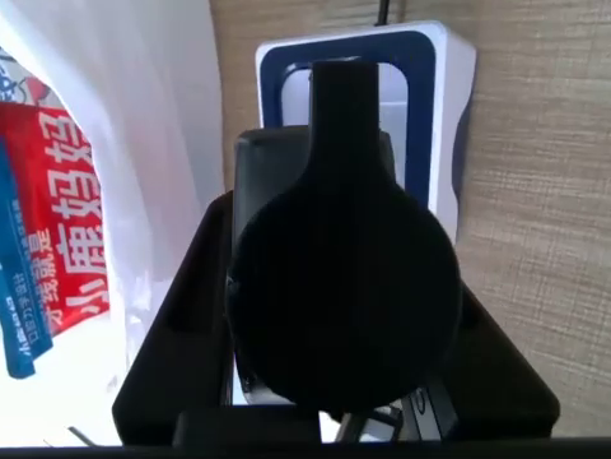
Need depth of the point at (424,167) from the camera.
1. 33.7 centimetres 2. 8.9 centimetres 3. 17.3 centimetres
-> 3
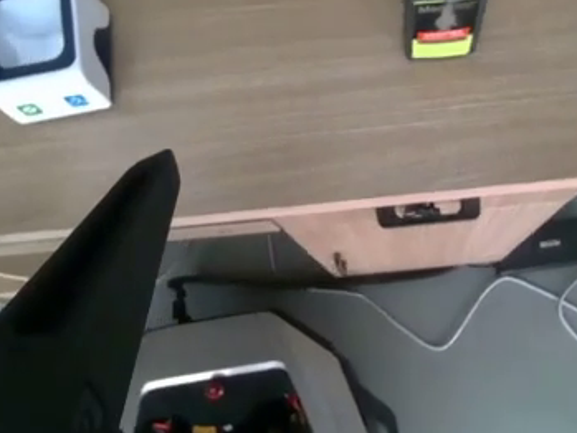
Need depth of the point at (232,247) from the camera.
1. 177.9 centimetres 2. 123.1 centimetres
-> 2
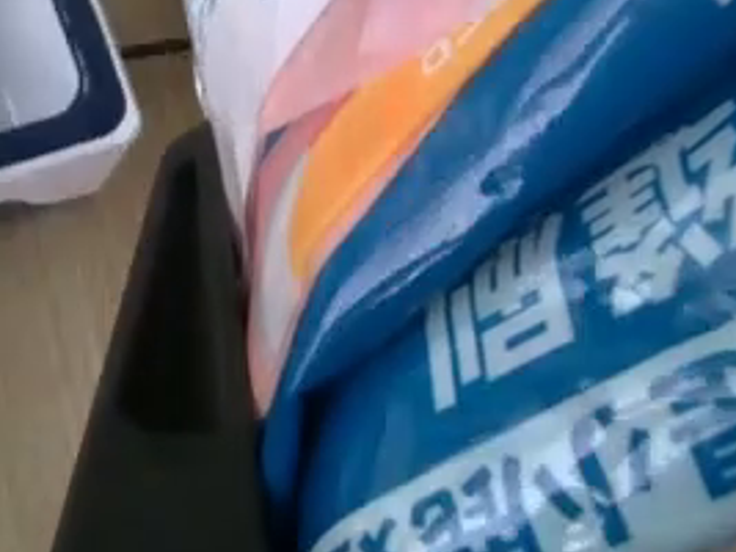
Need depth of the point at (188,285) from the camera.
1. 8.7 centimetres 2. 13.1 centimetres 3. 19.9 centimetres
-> 1
